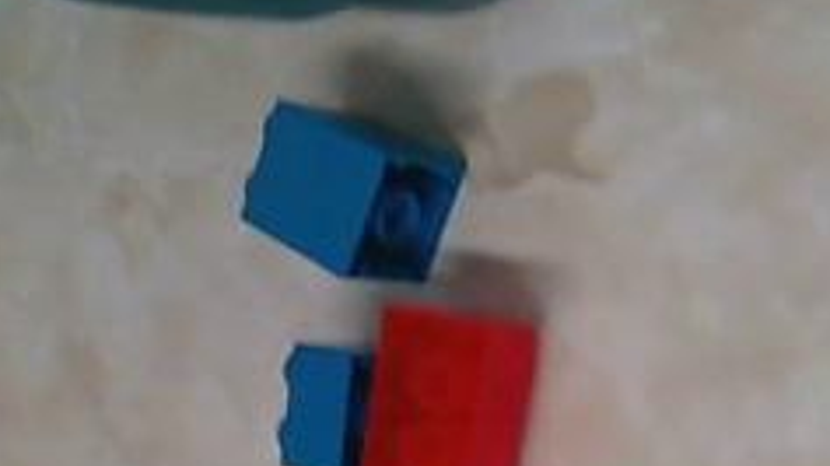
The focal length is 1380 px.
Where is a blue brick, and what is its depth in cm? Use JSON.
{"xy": [351, 194], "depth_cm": 32.0}
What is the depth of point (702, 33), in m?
0.296
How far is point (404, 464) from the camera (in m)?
0.324
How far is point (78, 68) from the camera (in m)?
0.431
